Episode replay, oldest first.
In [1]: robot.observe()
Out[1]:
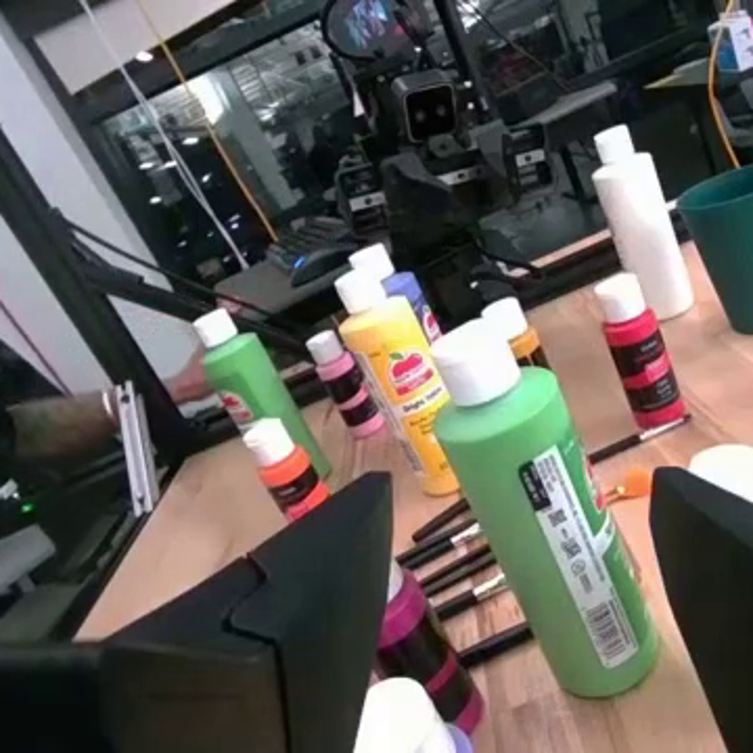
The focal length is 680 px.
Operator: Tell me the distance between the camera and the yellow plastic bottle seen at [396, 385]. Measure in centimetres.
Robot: 44 cm.
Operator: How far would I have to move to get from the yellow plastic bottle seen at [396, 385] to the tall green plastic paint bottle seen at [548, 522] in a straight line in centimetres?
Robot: 22 cm.
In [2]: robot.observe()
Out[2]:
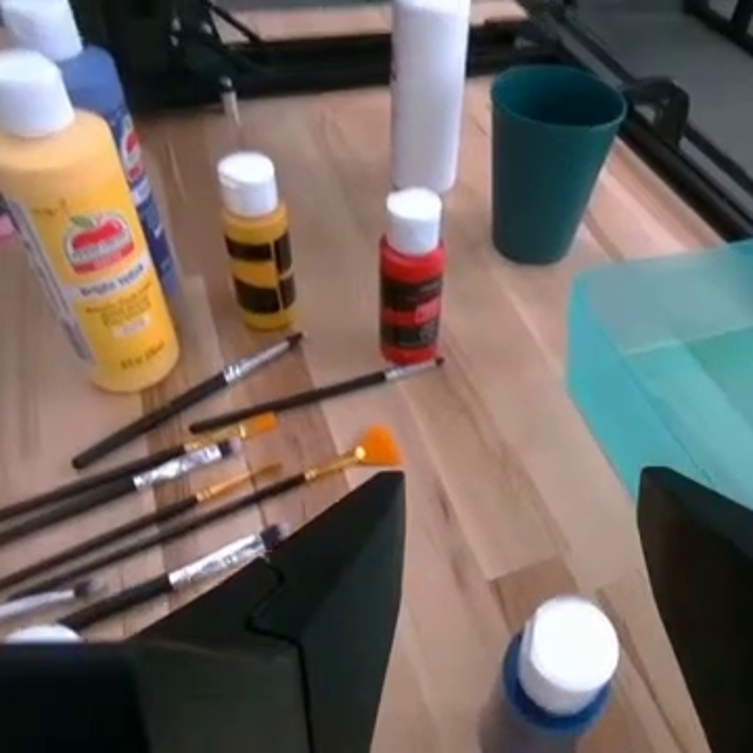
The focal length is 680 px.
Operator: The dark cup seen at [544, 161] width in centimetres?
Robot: 7 cm.
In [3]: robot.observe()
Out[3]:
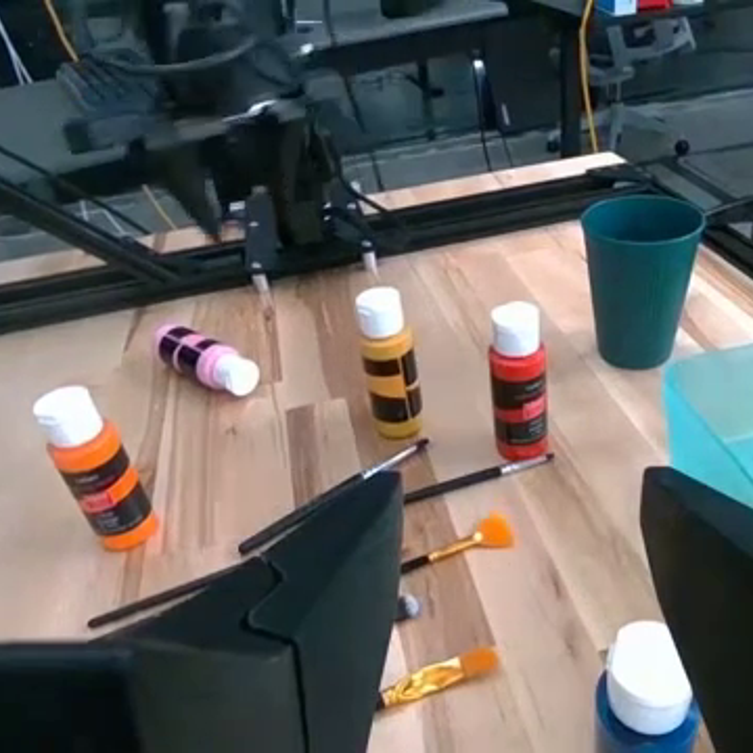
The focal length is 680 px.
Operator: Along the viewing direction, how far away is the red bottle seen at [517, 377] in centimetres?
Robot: 39 cm.
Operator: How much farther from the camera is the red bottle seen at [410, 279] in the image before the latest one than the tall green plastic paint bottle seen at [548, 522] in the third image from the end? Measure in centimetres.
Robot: 10 cm.
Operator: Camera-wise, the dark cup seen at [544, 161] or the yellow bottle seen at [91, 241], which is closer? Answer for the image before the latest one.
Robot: The yellow bottle.
